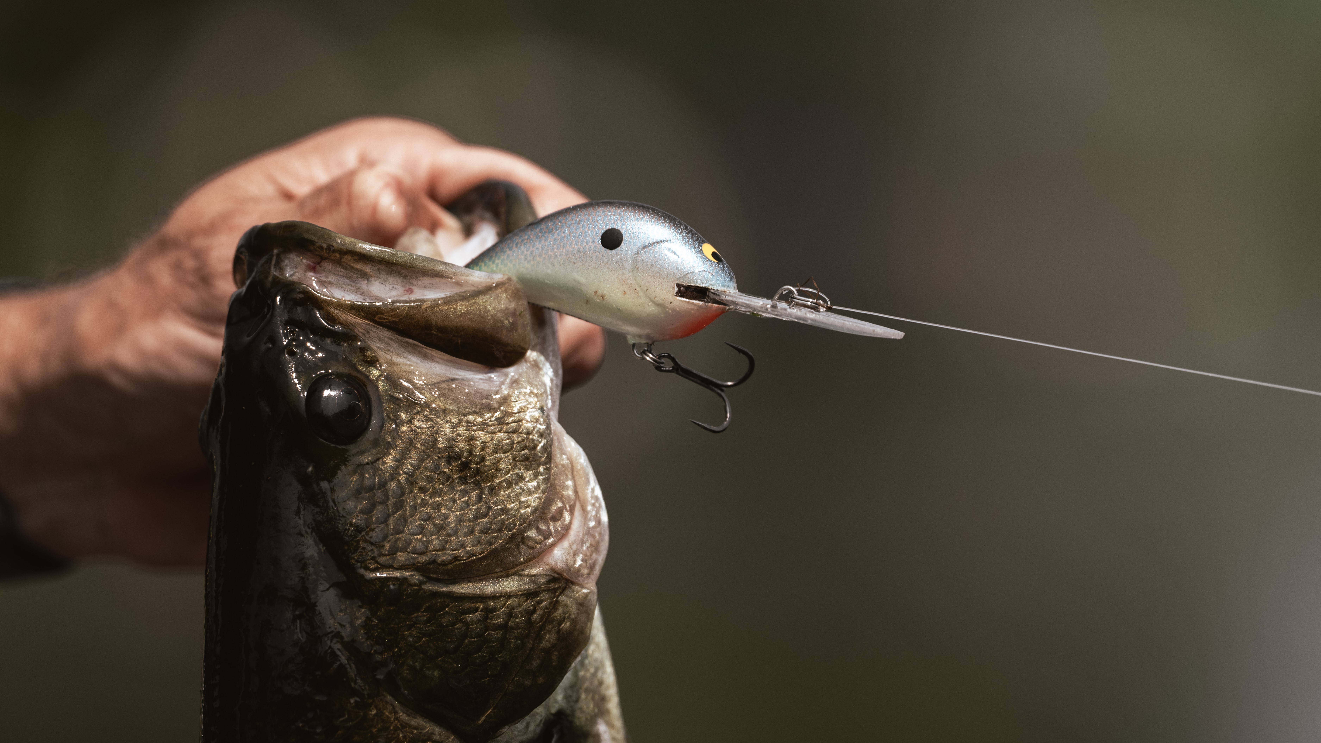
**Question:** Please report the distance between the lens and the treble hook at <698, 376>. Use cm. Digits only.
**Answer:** 20.5

